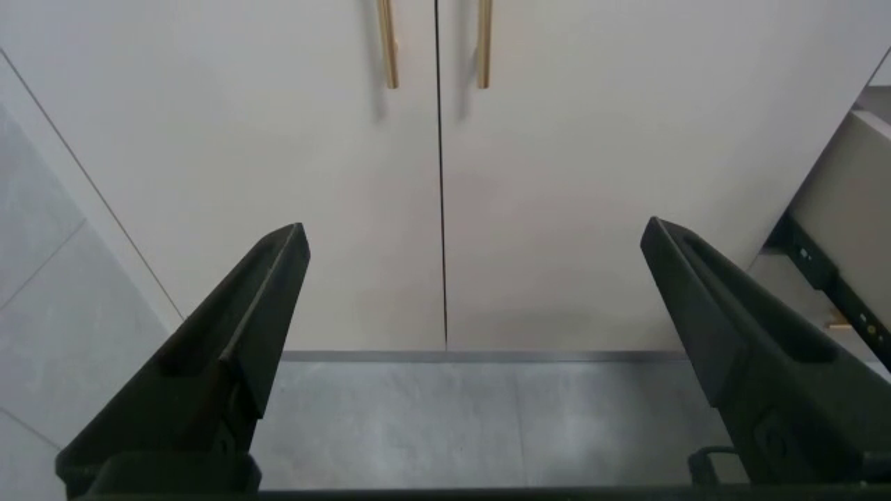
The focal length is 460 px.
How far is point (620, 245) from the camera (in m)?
0.498
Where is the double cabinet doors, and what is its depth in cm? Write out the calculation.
Location: (446, 181)
Edges: (89, 176), (805, 176)
Apparent size = 805 - 89 = 716 px
True size ≈ 69.8 cm
Depth = focal length * true size / apparent size = 460 * 69.8 / 716 = 44.8 cm
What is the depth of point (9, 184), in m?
0.405
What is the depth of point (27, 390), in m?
0.440
